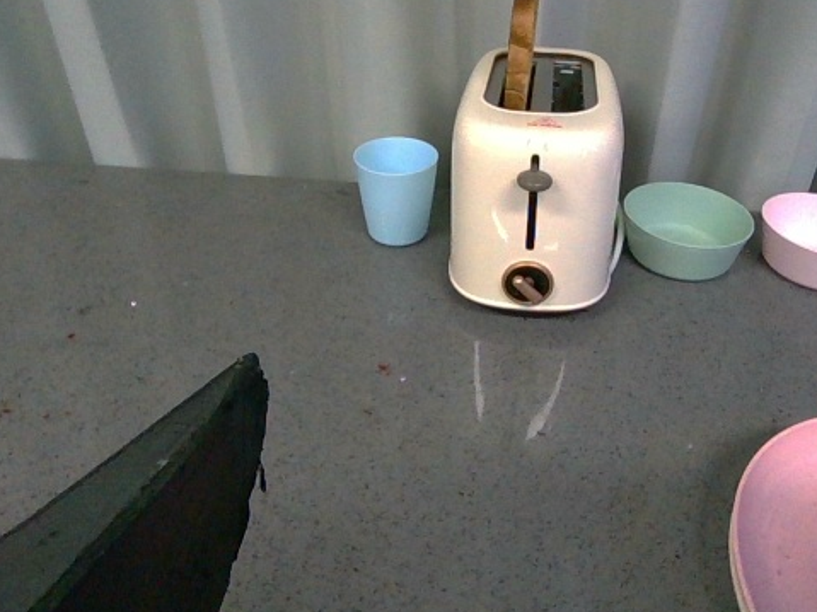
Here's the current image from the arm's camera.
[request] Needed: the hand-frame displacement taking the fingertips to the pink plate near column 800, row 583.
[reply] 16 cm right, then 27 cm down, then 14 cm forward
